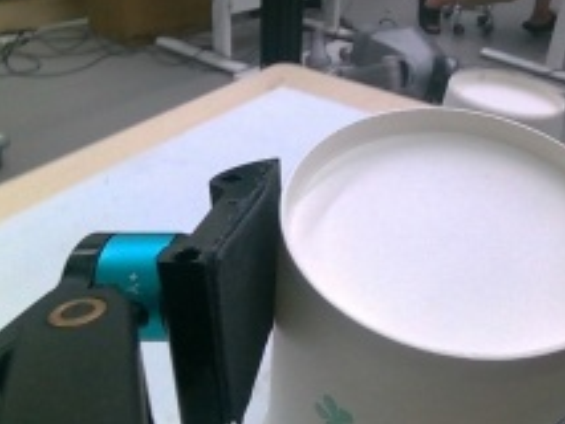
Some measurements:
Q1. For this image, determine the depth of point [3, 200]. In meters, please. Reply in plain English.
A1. Point [3, 200] lies at roughly 0.5 m from the camera.

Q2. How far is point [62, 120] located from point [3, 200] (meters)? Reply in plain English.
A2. Between point [62, 120] and point [3, 200], the distance is 1.5 m.

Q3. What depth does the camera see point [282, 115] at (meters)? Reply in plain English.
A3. Measured from the camera, point [282, 115] is 0.6 m away.

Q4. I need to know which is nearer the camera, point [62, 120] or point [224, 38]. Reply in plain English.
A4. When point [62, 120] and point [224, 38] are compared by distance to the camera, the closer is point [62, 120].

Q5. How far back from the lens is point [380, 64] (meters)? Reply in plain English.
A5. The estimated depth of point [380, 64] from the camera is 2.0 m.

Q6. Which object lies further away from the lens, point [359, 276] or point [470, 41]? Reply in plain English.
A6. From the camera's viewpoint, the farther of point [359, 276] and point [470, 41] is point [470, 41].

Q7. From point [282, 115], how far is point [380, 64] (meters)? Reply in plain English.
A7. The direct distance between point [282, 115] and point [380, 64] works out to 1.5 m.

